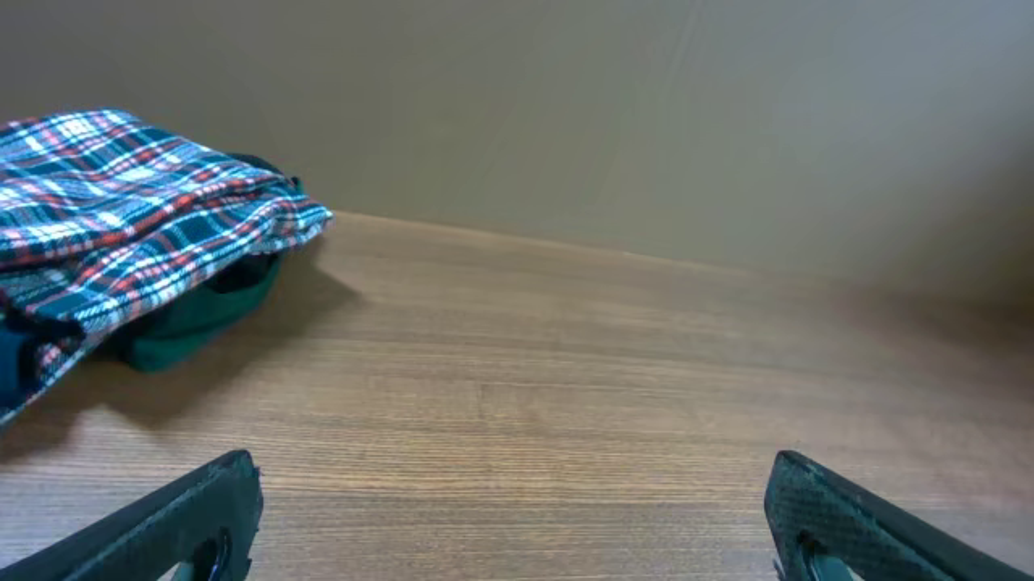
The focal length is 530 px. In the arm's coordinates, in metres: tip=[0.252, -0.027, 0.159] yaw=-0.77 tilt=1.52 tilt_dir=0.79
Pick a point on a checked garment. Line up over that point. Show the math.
Checked garment: pixel (131, 194)
Where the gripper would land: below the picture
Offset right in the picture ≈ -0.263 m
Offset up in the picture ≈ 0.298 m
Picture right, in the arm's axes = (cos(yaw), sin(yaw)) = (cos(-0.77), sin(-0.77)) = (0.718, -0.696)
Picture up, in the arm's axes = (-sin(yaw), cos(yaw)) = (0.696, 0.718)
Move = offset right × picture right + offset up × picture up = -0.263 × (0.718, -0.696) + 0.298 × (0.696, 0.718) = (0.019, 0.397) m
Target = tip + move = (0.252, -0.027) + (0.019, 0.397) = (0.271, 0.370) m
Distance to move = √(0.019² + 0.397²) = 0.397 m
Lined up already (within 0.02 m)? 0.397 ≥ 0.02, so no
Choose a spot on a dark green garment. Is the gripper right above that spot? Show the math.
Dark green garment: pixel (202, 315)
Where the gripper would land: below the picture
Offset right in the picture ≈ -0.179 m
Offset up in the picture ≈ 0.226 m
Picture right, in the arm's axes = (cos(yaw), sin(yaw)) = (cos(-0.77), sin(-0.77)) = (0.718, -0.696)
Picture up, in the arm's axes = (-sin(yaw), cos(yaw)) = (0.696, 0.718)
Move = offset right × picture right + offset up × picture up = -0.179 × (0.718, -0.696) + 0.226 × (0.696, 0.718) = (0.029, 0.287) m
Target = tip + move = (0.252, -0.027) + (0.029, 0.287) = (0.281, 0.260) m
Distance to move = √(0.029² + 0.287²) = 0.288 m
Lined up (within 0.02 m)? 0.288 ≥ 0.02, so no
